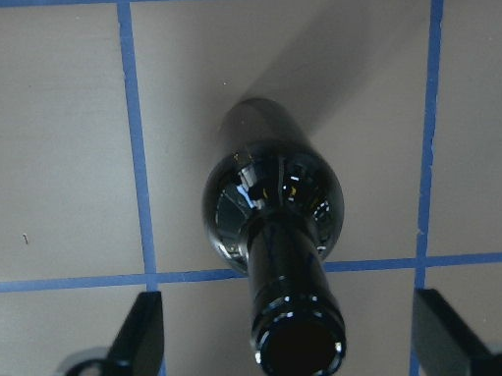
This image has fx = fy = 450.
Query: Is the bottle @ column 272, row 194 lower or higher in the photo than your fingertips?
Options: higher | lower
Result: higher
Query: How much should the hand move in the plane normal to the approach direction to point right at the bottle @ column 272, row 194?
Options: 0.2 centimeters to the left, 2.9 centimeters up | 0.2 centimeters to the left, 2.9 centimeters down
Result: 0.2 centimeters to the left, 2.9 centimeters up
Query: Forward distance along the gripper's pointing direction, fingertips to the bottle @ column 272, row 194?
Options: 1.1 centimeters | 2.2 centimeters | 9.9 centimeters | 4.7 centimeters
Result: 4.7 centimeters
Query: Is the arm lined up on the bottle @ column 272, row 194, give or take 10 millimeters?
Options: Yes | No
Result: No
